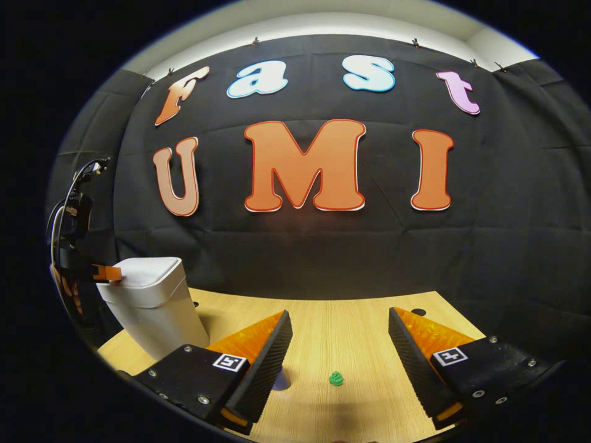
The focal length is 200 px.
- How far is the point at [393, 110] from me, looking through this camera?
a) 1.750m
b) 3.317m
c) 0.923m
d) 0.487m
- d
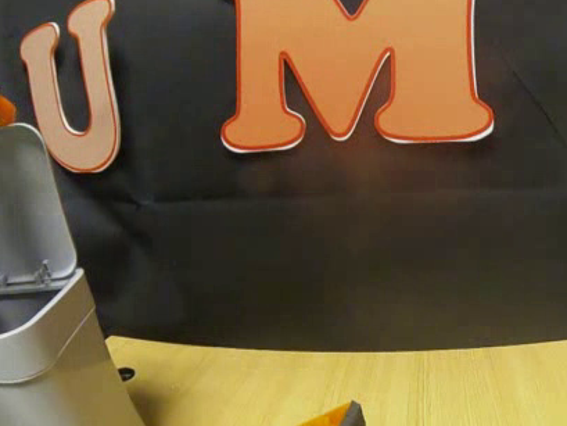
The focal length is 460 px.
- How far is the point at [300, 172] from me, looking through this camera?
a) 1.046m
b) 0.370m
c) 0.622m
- c
